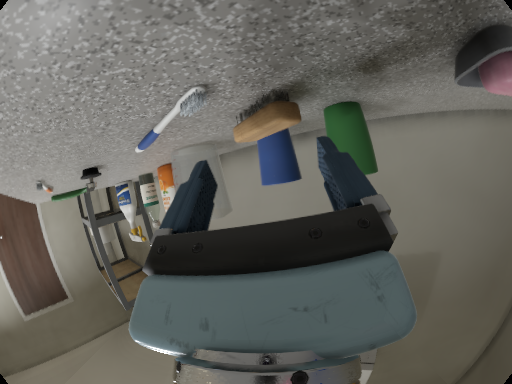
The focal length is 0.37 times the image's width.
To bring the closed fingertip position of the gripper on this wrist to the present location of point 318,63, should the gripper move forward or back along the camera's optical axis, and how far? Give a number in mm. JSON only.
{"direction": "back", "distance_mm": 39}

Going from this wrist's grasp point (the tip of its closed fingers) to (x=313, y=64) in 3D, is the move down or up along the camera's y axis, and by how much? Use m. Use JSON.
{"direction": "up", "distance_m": 0.070}

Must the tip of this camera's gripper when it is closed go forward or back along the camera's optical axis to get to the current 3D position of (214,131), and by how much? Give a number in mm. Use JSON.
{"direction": "forward", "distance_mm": 126}

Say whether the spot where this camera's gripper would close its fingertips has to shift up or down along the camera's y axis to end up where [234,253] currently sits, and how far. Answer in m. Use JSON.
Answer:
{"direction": "down", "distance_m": 0.045}

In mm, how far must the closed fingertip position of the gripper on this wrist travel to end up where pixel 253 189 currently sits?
406

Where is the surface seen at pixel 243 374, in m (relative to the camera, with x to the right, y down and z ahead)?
(-0.003, 0.038, 0.026)

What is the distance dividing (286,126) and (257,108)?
0.112ft

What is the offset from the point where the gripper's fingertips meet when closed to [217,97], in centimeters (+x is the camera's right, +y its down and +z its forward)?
(-4.1, -6.1, 0.1)

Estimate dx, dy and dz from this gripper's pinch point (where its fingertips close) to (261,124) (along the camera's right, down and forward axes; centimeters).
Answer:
(-0.1, -3.9, 1.7)

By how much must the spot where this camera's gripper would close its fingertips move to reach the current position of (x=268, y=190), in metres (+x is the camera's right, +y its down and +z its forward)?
(0.029, 0.020, 0.379)

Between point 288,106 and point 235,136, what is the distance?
8.4 cm

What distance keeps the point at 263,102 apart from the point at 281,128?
0.034 meters

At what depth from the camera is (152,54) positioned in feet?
0.228

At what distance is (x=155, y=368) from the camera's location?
3.728ft

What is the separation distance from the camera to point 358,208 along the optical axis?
0.063m

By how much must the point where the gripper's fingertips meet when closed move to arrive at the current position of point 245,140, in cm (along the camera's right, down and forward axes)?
(-1.9, -3.8, 6.9)

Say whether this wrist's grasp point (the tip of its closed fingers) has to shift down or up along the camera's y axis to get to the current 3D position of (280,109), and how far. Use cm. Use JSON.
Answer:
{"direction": "up", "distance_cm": 4.7}

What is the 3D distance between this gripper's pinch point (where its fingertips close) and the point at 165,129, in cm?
13.8

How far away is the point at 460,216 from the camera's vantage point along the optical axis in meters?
0.256

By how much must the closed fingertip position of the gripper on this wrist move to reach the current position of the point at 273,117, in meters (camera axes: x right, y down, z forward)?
(0.009, -0.040, 0.002)
